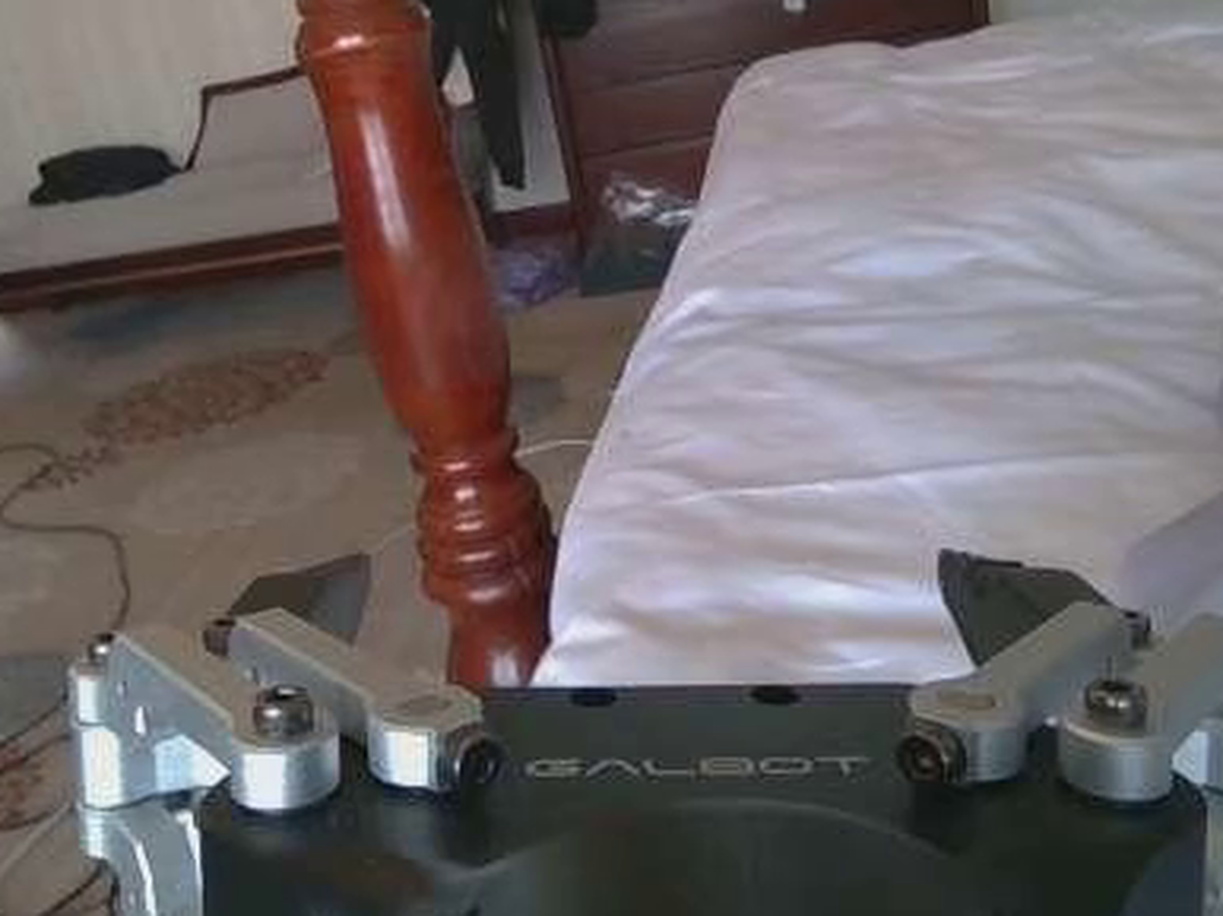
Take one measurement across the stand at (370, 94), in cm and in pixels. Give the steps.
Physical span ≈ 7.7 cm
Edges: (318, 107), (435, 79)
Span in the image = √((435 − 318)² + (107 − 79)²) = 120 px
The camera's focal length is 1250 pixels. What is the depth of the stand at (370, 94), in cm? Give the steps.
Distance from the camera = focal length × physical span / span in the image = 1250 × 7.7 / 120 = 80.2 cm
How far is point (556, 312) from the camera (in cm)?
311.1
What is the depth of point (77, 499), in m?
2.466
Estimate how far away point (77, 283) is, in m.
3.510
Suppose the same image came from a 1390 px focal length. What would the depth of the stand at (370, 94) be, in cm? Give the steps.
Distance from the camera = focal length × physical span / span in the image = 1390 × 7.7 / 120 = 89.2 cm
